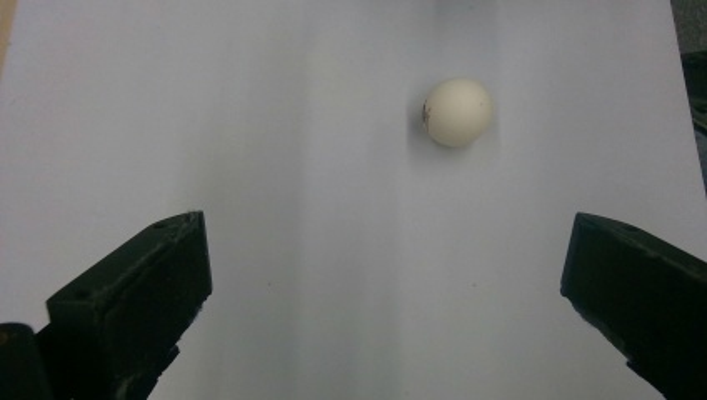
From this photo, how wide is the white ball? 0.038 metres wide.
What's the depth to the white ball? It's about 0.203 metres away.
